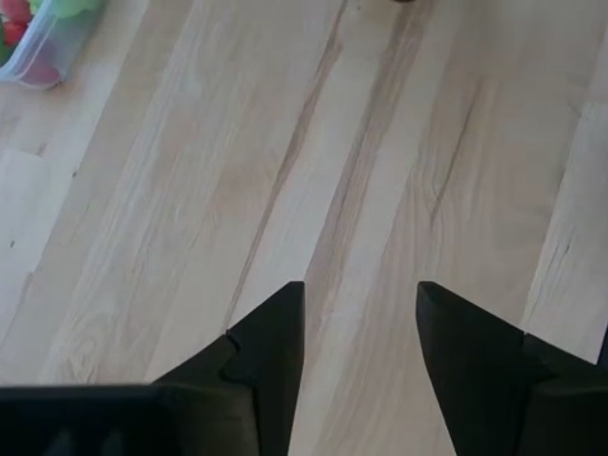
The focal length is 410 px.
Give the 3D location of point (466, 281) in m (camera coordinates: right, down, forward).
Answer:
(0.104, 0.034, 0.256)

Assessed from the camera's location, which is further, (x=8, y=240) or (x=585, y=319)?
(x=8, y=240)

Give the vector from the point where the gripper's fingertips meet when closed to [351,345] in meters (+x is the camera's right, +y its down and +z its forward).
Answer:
(0.016, 0.058, 0.162)

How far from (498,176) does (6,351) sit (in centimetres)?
41.4

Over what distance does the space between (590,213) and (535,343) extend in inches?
8.79

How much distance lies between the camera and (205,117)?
0.34 metres

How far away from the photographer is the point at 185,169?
33.9 centimetres

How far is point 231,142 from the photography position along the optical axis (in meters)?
0.33

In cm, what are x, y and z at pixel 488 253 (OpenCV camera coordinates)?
(11.8, 1.7, 25.6)

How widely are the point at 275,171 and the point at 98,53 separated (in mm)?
226

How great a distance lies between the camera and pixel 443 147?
27.8cm

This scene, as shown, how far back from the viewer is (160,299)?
0.32 meters

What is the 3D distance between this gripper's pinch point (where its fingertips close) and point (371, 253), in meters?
0.17

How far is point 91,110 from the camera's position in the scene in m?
0.38

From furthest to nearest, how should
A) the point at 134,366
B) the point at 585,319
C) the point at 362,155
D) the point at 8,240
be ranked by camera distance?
1. the point at 8,240
2. the point at 134,366
3. the point at 362,155
4. the point at 585,319

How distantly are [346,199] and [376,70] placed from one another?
0.10 metres

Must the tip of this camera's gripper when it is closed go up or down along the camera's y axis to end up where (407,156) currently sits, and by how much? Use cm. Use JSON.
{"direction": "up", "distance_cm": 7.0}

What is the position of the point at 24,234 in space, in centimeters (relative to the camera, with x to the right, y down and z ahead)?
(-24.9, 0.6, 37.8)

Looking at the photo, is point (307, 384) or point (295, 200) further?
point (295, 200)

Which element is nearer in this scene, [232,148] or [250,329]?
[250,329]

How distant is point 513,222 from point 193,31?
1.011 feet

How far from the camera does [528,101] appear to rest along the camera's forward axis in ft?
0.87

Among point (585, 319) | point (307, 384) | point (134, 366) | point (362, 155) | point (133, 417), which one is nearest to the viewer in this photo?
point (133, 417)

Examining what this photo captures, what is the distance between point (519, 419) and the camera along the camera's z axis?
0.194 ft

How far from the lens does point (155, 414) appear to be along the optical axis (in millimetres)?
35

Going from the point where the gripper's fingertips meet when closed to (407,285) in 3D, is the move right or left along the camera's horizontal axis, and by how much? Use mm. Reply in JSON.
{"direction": "right", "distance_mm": 52}

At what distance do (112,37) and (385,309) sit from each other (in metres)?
0.35
